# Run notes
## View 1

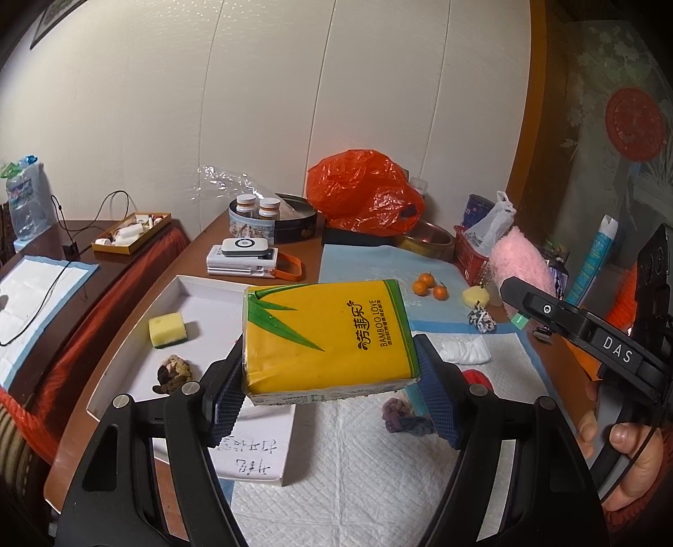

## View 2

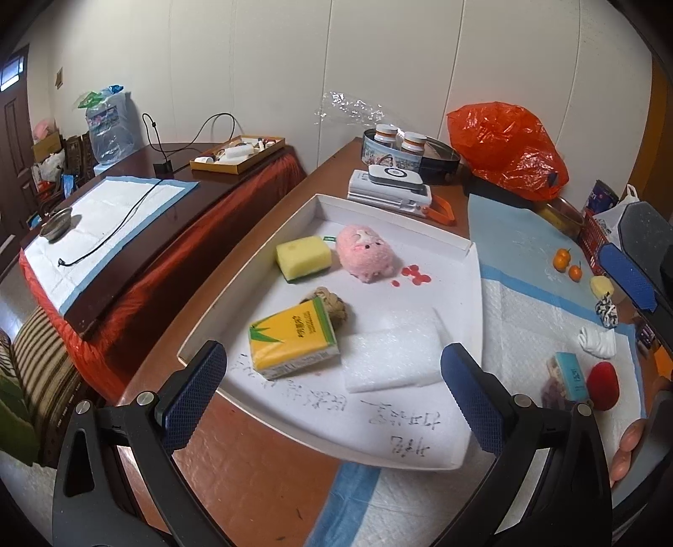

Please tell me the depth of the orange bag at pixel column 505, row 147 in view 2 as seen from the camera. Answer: 43.5 cm
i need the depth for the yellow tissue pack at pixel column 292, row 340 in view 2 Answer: 20.8 cm
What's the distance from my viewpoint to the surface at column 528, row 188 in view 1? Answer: 72.2 cm
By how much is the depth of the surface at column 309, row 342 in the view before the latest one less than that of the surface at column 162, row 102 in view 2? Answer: 73.7 cm
